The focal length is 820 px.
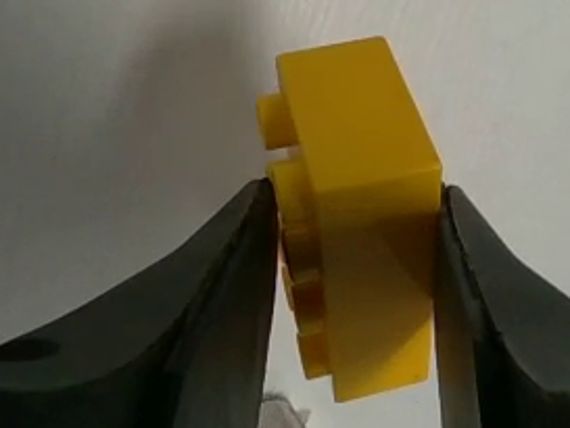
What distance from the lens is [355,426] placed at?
0.810 feet

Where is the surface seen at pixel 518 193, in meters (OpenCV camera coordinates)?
(0.068, -0.006, 0.233)

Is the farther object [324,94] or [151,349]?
[324,94]

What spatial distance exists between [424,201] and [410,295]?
0.122 feet

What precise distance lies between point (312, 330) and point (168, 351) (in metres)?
0.021

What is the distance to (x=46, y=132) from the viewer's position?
173 mm

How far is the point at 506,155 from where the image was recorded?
0.736 ft

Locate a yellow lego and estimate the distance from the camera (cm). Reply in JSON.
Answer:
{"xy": [362, 207], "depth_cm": 12.6}

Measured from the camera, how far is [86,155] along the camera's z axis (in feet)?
0.588

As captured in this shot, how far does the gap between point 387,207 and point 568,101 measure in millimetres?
121

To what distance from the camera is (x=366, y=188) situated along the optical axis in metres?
0.124

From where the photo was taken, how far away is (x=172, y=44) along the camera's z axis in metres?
0.174

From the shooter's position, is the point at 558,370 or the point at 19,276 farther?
the point at 19,276

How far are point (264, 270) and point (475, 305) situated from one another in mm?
27

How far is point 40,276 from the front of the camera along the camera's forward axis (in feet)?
0.618

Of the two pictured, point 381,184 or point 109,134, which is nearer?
point 381,184

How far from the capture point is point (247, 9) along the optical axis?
177 millimetres

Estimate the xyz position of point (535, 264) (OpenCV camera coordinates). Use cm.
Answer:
(7.7, 1.6, 24.9)
